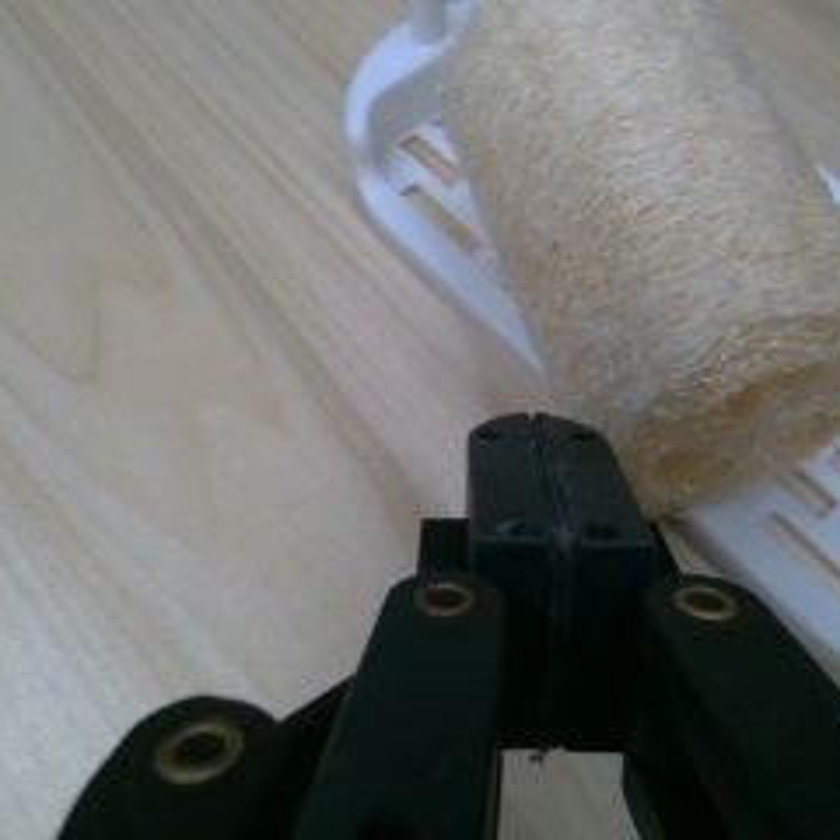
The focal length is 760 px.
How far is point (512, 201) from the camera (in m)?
0.12
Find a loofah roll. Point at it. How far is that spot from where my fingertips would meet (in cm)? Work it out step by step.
Where the fingertips would meet: at (514, 464), depth ≈ 11.2 cm
Loofah roll: at (726, 330), depth ≈ 9.6 cm
Ahead = object depth - fingertip depth = 9.6 - 11.2 = -1.6 cm
Right of the fingertips ≈ 2.5 cm
Down from the fingertips ≈ -1.8 cm
Straight-line distance = √(ahead² + right² + down²) = √((-1.6)² + 2.5² + (-1.8)²) = 3.5 cm
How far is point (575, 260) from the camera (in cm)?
11.0
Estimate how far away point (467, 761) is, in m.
0.05
